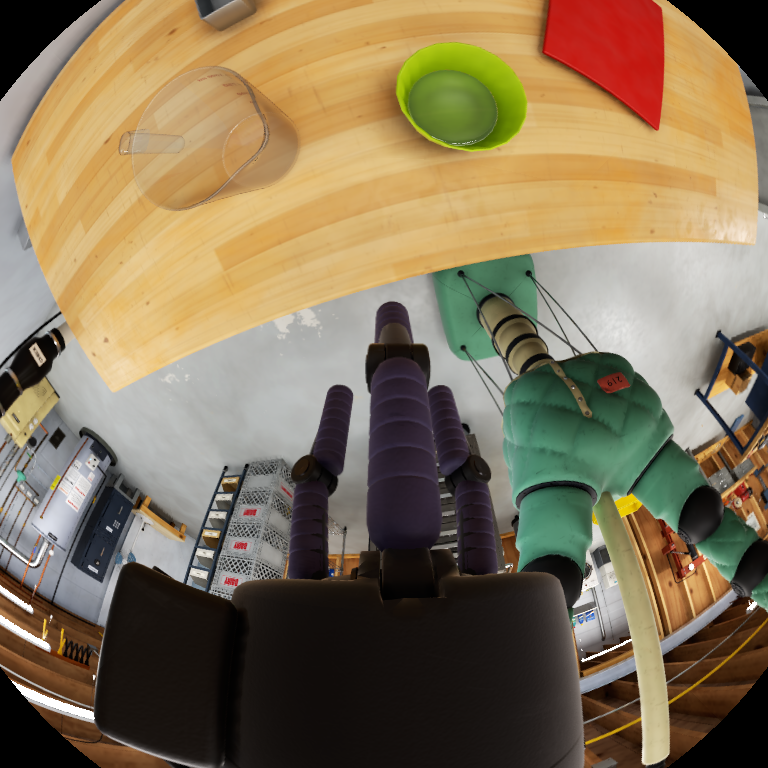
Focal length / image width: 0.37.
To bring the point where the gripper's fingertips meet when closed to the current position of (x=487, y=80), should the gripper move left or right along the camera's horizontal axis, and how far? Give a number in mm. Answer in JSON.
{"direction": "right", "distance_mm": 100}

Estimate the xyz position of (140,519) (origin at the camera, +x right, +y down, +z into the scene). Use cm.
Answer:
(-375.9, 209.2, 295.3)

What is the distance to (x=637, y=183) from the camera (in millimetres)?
213

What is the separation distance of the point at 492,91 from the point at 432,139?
113 mm

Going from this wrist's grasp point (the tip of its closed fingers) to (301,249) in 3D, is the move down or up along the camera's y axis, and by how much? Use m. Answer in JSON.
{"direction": "up", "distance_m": 0.163}

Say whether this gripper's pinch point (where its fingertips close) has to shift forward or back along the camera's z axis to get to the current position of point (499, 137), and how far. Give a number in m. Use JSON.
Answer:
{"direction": "forward", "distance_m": 0.054}

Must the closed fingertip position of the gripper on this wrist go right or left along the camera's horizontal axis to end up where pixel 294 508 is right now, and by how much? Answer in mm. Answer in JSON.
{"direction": "left", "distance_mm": 37}

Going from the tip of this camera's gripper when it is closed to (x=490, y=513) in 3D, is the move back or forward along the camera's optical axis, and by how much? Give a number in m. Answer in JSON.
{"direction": "back", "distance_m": 0.037}

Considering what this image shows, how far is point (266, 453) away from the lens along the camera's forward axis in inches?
81.38

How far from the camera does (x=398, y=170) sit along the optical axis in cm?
25.3

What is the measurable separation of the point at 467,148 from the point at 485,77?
106 mm

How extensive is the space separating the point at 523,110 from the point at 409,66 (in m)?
0.11

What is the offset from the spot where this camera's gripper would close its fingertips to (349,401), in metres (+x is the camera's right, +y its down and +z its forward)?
(-0.020, 0.008, 0.009)

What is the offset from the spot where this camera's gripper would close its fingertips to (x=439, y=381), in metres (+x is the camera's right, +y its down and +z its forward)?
(0.312, -0.015, 1.481)

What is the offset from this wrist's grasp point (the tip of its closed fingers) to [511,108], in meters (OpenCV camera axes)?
(0.119, -0.265, 0.034)

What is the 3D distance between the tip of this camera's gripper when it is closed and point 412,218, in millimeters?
247

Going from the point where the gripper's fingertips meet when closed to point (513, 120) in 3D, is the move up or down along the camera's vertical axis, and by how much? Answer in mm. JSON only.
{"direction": "up", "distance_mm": 249}

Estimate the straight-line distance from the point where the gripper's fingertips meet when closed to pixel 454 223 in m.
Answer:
0.26

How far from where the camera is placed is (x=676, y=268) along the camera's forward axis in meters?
1.03

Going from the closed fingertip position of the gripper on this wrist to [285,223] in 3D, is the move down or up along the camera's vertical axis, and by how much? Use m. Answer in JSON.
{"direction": "up", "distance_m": 0.190}
